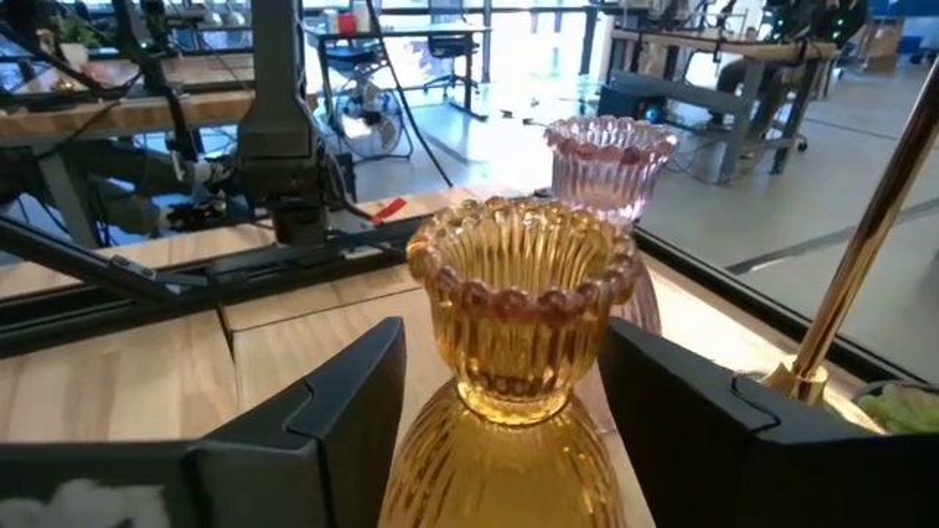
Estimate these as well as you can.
Looking at the wrist feed, should the fingers be moved up or down to point at the gold stem at (914, 145)?
=> up
In camera terms, does the TCP go up or down to point at the ribbed amber holder at (523, 266)?
=> up
Check: the gold stem at (914, 145) lies to the left of the end effector?
=> no
